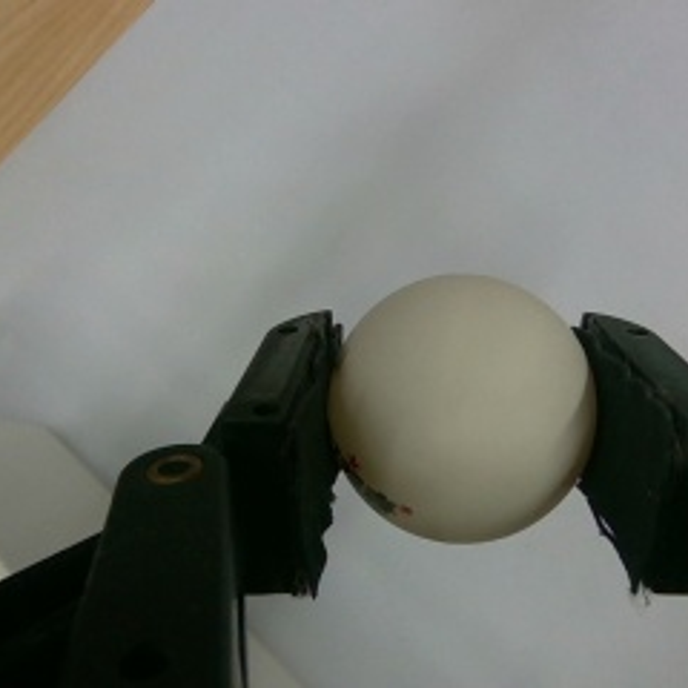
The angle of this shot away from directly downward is 15 deg.
